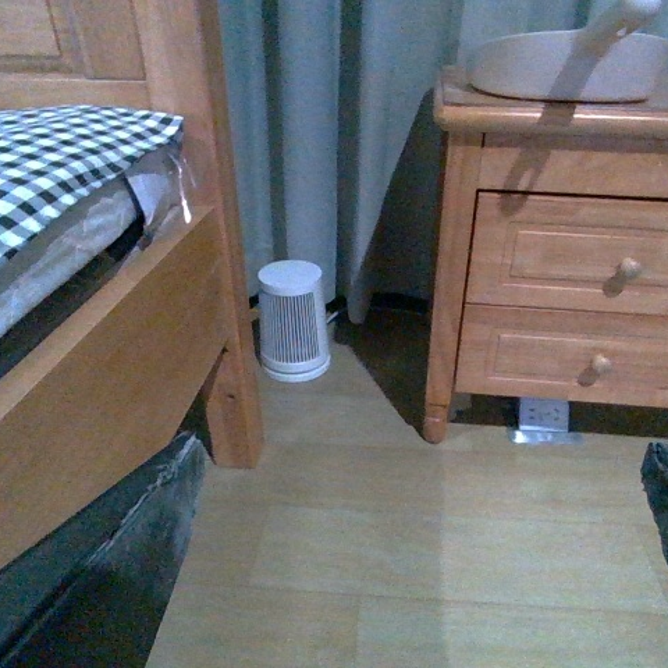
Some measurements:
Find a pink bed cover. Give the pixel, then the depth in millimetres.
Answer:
pink bed cover not found
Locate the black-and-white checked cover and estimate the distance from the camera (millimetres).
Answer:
[13, 180], 344 millimeters
